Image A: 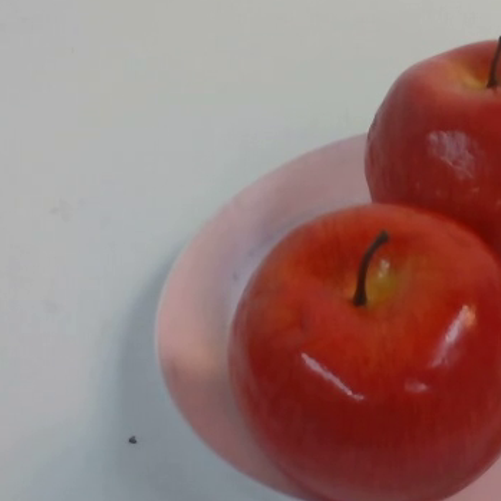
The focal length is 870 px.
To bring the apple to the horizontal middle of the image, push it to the left.
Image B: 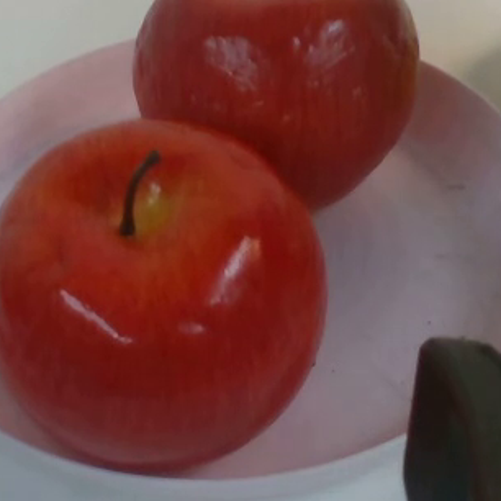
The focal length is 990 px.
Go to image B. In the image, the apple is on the left.
